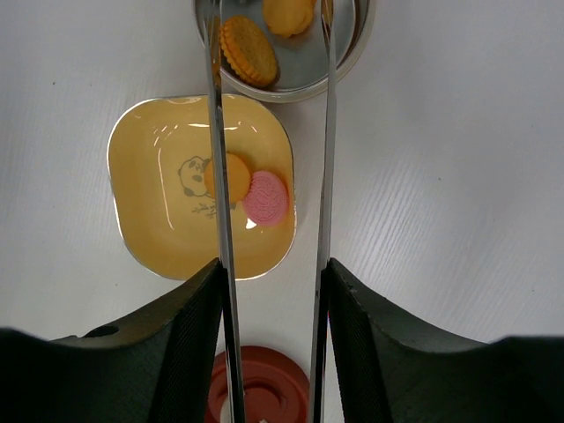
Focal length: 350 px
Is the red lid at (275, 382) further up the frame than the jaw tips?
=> No.
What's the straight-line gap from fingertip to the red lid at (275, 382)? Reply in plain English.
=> Around 0.227 m, I'd say.
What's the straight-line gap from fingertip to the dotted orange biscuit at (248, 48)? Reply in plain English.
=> Around 0.151 m, I'd say.
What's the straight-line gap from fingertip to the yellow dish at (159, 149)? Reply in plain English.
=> Around 0.181 m, I'd say.
